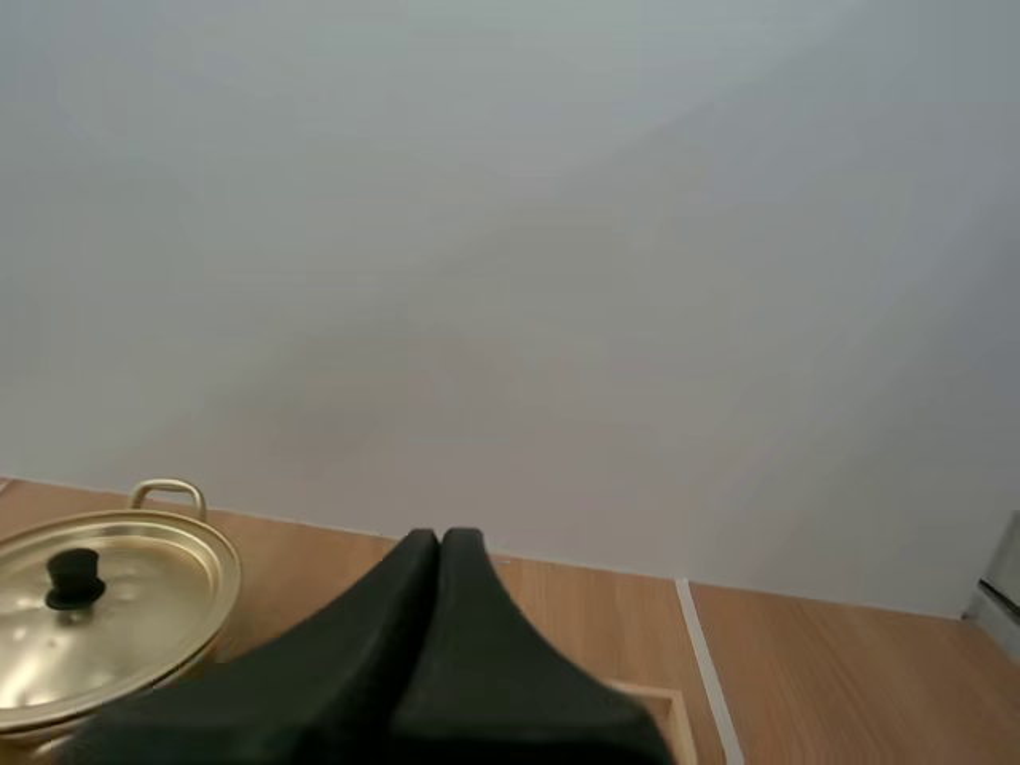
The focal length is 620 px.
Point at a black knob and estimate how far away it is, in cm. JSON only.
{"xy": [72, 569], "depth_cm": 33.0}
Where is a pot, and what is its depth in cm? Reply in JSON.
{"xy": [118, 598], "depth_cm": 34.7}
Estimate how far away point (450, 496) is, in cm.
54.6
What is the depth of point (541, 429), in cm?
51.6
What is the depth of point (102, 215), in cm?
46.8
